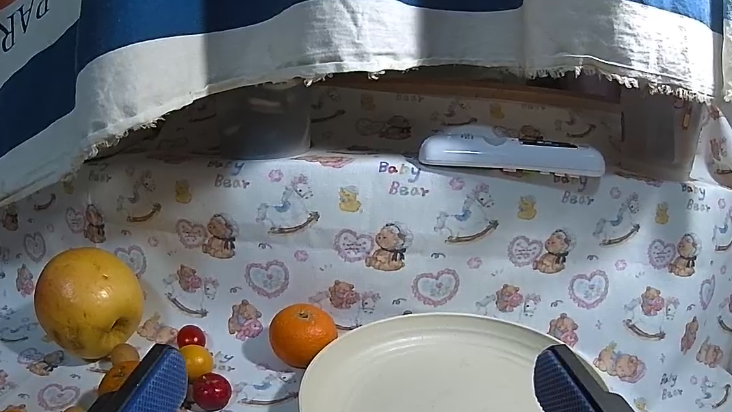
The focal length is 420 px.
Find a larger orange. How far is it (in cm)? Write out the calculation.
Location: (302, 330)
Edge pixels: (275, 354), (322, 310)
Size in pixels = √((322 − 275)² + (354 − 310)²) = 64 px
Real size ≈ 4.7 cm
Distance = focal length × real size ÷ size in pixels = 420 × 4.7 ÷ 64 = 30.8 cm
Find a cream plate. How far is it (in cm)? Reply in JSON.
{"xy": [423, 410], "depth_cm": 24.4}
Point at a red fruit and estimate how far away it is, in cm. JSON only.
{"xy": [211, 389], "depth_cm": 24.1}
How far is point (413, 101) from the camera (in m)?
0.407
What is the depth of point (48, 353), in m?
0.271
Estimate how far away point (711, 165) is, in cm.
31.8
